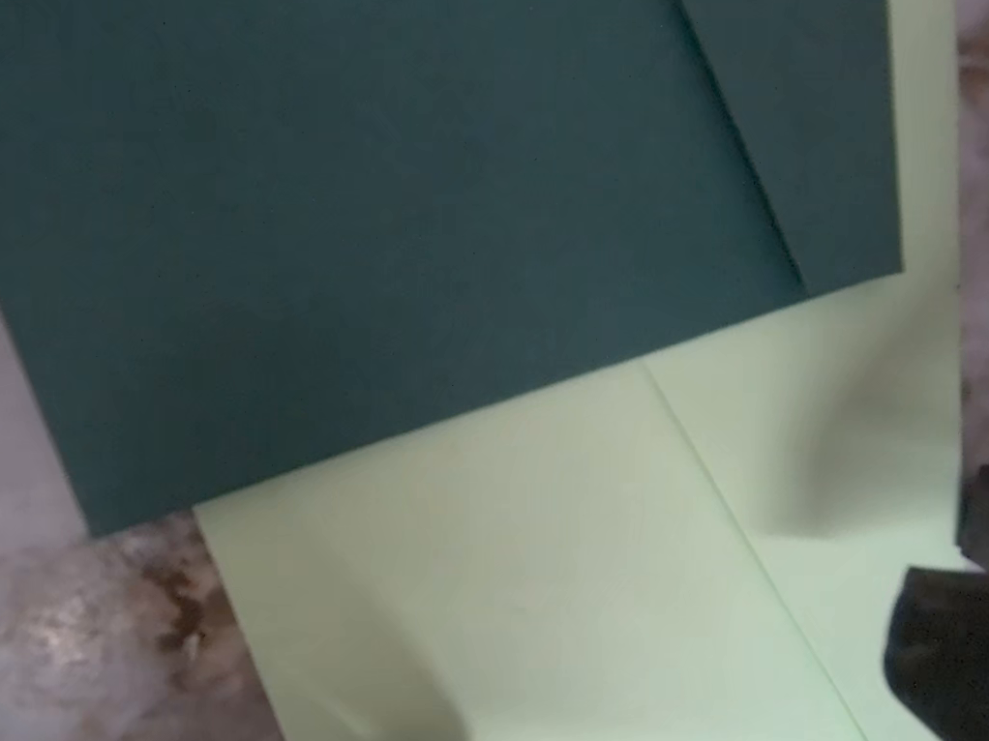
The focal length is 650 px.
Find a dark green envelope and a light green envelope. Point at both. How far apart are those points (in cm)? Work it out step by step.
Dark green envelope: at (339, 116), depth ≈ 7.4 cm
Light green envelope: at (578, 592), depth ≈ 9.4 cm
Gap in the image plane ≈ 6.4 cm
Depth gap = 9.4 - 7.4 = 2.0 cm
Total distance = sqrt(gap in the image plane^2 + depth gap^2) = sqrt(6.4^2 + 2.0^2) = 6.7 cm
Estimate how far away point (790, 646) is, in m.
0.104
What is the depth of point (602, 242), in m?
0.083
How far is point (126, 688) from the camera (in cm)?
8.6
